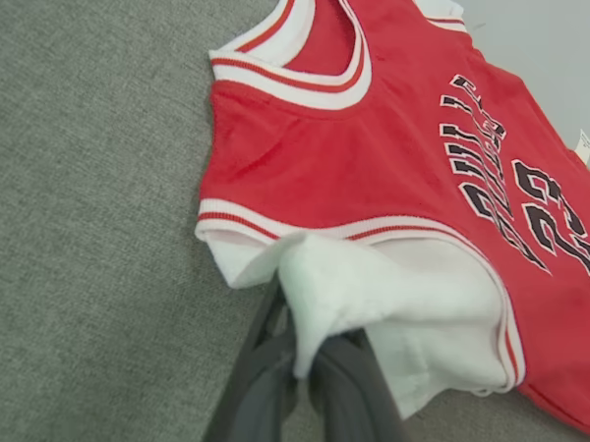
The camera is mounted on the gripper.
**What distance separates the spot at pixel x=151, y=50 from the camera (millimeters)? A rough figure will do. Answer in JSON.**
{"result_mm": 175}

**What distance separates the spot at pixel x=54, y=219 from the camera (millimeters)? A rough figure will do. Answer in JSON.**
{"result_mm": 136}

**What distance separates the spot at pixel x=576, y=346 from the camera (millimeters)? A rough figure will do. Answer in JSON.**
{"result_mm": 245}

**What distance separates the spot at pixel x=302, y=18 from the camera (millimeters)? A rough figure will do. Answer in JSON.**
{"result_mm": 237}

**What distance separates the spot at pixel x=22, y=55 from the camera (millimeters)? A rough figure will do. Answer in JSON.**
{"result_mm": 146}

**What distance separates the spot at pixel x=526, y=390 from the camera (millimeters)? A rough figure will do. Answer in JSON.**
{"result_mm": 217}

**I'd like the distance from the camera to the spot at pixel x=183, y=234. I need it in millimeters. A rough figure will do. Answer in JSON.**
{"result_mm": 155}

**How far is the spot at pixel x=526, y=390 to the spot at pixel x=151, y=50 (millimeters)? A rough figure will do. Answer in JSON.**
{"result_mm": 216}

